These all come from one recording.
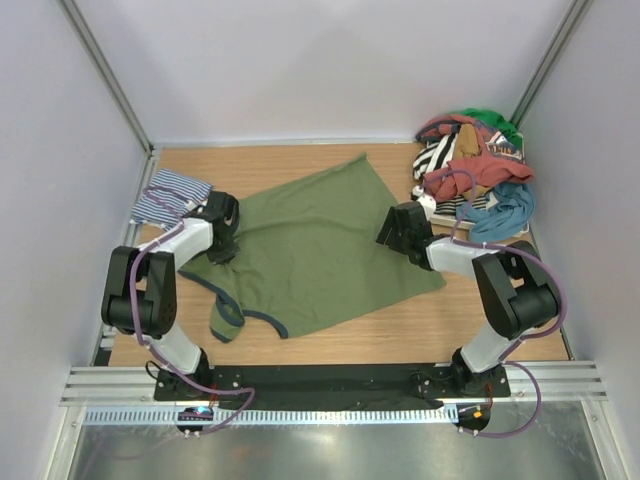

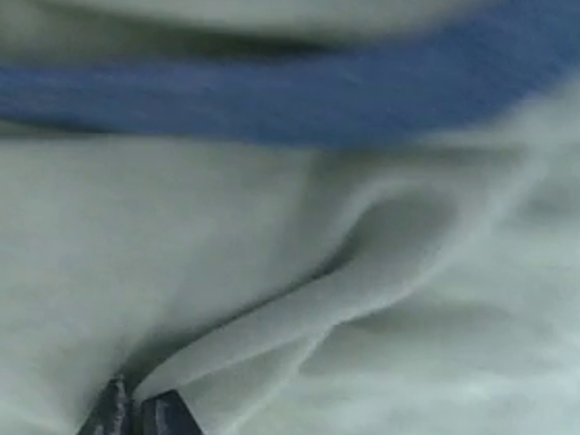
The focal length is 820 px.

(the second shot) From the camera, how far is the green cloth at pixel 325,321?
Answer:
Around 148 mm
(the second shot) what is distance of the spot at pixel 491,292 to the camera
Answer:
Around 154 mm
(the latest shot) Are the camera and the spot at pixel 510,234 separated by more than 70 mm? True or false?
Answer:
True
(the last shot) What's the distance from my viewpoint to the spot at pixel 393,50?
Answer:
Around 137 mm
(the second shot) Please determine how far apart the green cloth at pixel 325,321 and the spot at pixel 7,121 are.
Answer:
Around 66 mm
